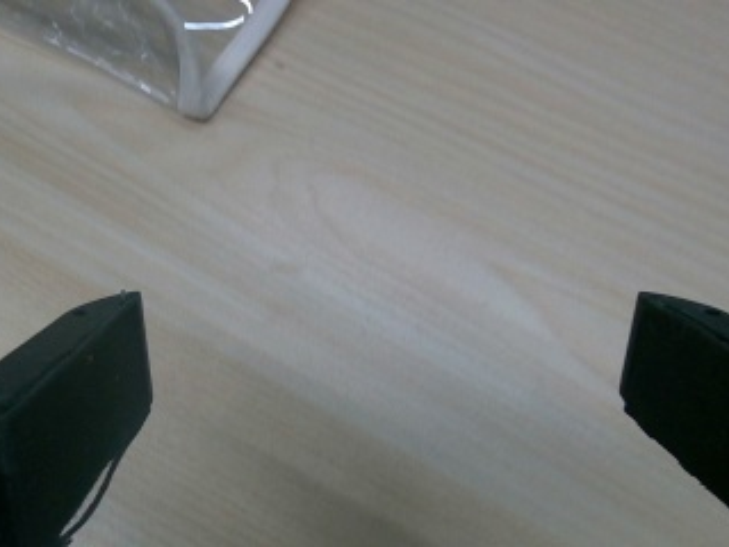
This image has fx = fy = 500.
i need the depth for the pouch @ (203, 69)
[A] 7.3 inches
[B] 12.6 inches
-> A
Is the spot at (484, 343) at less than 2.8 inches from the camera?
[A] No
[B] Yes
-> A
Distance from camera to the spot at (429, 87): does it exceed 20 inches?
[A] Yes
[B] No
-> B
So how much further back is the spot at (304, 131) than the spot at (386, 352), then?
[A] 0.7 inches
[B] 0.4 inches
[C] 1.2 inches
[D] 0.2 inches
-> C
depth of the spot at (329, 281)
[A] 1.9 inches
[B] 3.4 inches
[C] 6.2 inches
-> C
